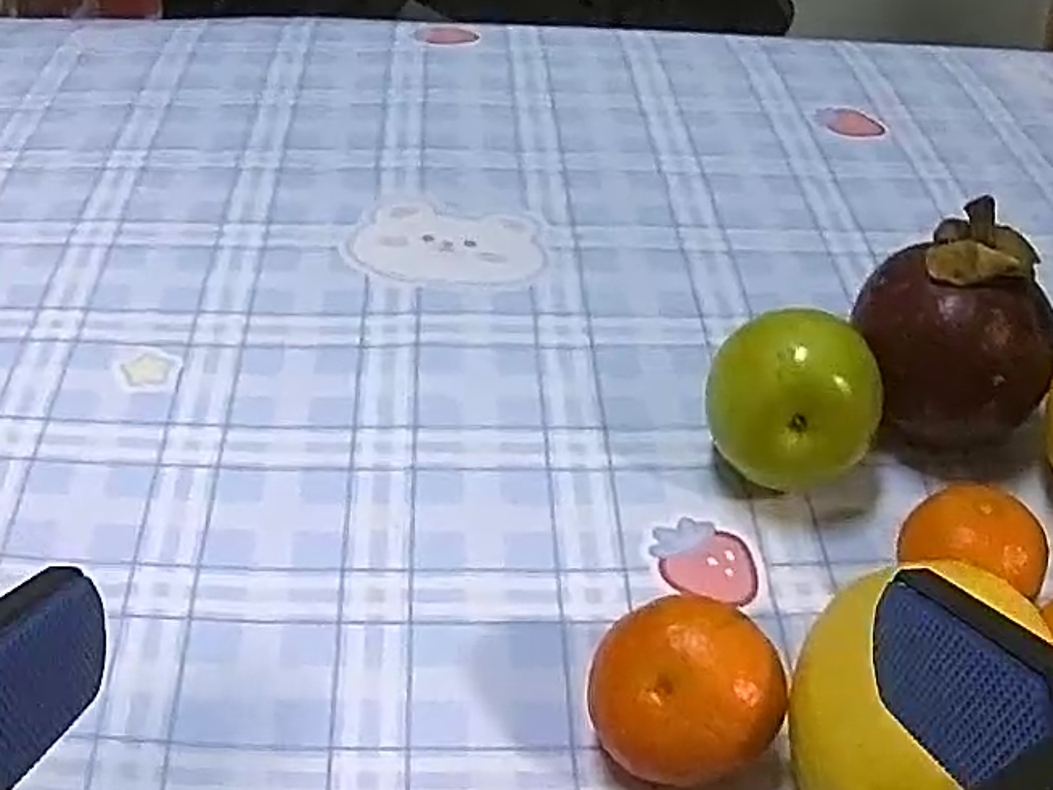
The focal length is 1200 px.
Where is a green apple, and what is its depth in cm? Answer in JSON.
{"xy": [796, 380], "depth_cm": 27.0}
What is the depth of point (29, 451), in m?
0.289
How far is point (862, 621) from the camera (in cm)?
20.6
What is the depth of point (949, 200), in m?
0.402
